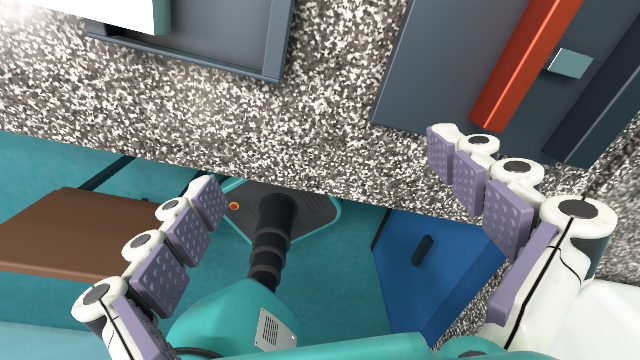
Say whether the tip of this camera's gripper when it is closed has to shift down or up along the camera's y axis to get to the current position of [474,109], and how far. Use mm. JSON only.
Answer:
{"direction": "up", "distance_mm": 94}

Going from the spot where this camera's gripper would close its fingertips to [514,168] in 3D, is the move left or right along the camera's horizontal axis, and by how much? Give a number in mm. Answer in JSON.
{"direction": "right", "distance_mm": 65}

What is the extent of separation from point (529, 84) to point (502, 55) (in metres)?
0.053

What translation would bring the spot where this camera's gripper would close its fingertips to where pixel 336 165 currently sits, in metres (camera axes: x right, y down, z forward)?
(0.029, -0.019, 0.317)

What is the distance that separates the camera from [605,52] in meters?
0.354

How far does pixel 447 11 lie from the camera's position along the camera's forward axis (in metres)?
0.330

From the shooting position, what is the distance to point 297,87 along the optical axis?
0.400 meters

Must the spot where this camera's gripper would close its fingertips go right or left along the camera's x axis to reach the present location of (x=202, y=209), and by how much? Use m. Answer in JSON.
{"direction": "left", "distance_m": 0.059}

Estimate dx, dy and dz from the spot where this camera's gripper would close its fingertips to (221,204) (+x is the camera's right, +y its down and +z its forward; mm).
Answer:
(-56, 20, 2)

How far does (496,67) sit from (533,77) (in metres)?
0.047

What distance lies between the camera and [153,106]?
41.3 centimetres

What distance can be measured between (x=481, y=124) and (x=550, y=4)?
0.139m

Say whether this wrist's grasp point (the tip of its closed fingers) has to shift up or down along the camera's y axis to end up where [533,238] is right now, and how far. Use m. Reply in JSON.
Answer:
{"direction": "down", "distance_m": 0.021}

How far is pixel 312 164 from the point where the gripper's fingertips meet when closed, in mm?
317

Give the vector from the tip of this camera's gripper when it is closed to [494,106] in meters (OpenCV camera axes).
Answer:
(0.224, -0.088, 0.195)

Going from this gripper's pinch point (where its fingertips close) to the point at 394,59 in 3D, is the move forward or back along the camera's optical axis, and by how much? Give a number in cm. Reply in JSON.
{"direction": "forward", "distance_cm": 20.8}

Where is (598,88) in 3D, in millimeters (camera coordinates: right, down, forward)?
(371, -122, 358)

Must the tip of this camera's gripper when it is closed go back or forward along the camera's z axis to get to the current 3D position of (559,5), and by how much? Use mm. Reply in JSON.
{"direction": "forward", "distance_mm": 137}

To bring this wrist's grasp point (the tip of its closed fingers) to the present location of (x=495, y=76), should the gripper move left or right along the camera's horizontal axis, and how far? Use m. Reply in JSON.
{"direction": "right", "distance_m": 0.231}

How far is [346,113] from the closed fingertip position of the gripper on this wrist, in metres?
0.291
